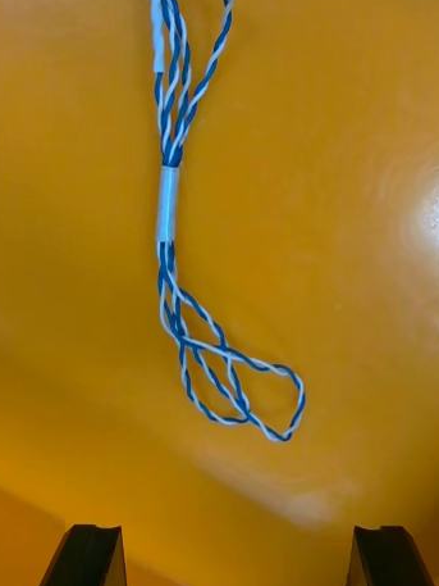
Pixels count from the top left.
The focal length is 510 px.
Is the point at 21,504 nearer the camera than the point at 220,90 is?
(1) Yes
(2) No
(2)
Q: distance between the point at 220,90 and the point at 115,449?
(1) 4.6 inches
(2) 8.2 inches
(1)
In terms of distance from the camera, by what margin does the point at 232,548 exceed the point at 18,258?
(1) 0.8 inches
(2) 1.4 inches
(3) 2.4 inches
(2)
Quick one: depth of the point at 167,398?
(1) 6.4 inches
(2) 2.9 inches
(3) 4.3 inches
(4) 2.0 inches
(1)
